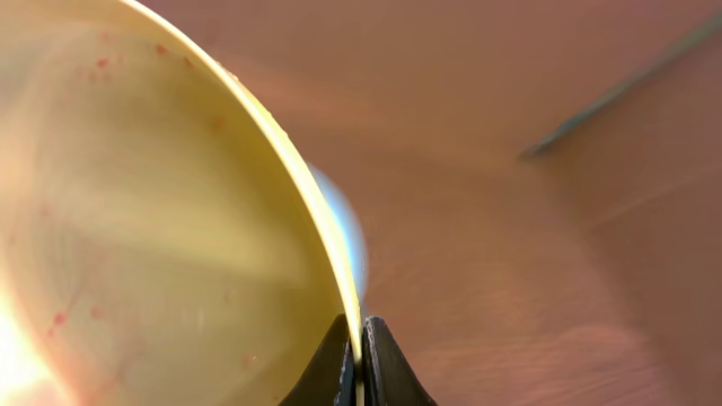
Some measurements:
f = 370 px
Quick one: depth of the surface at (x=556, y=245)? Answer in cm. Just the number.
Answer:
60
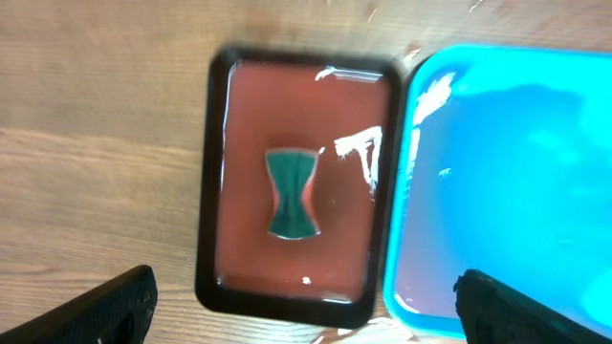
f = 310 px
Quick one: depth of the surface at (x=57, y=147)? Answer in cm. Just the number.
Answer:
36
